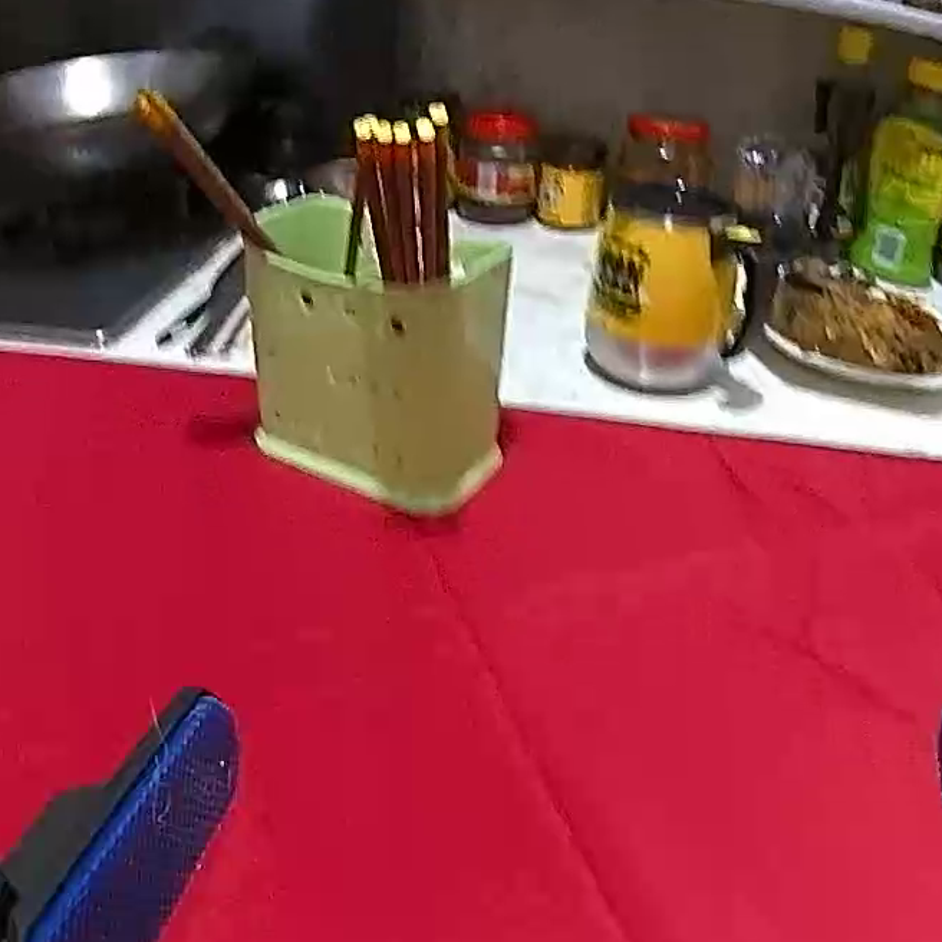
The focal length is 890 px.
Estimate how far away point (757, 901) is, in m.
0.298
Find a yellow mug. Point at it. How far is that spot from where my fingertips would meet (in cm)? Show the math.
Where the fingertips would meet: at (590, 693), depth ≈ 12.9 cm
Yellow mug: at (672, 289), depth ≈ 57.0 cm
Forward = object depth − fingertip depth = 57.0 − 12.9 = 44.1 cm
Right of the fingertips ≈ 5.8 cm
Down from the fingertips ≈ -14.1 cm
Straight-line distance = √(forward² + right² + down²) = √(44.1² + 5.8² + (-14.1)²) = 46.7 cm
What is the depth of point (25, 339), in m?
0.586
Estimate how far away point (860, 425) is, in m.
0.617
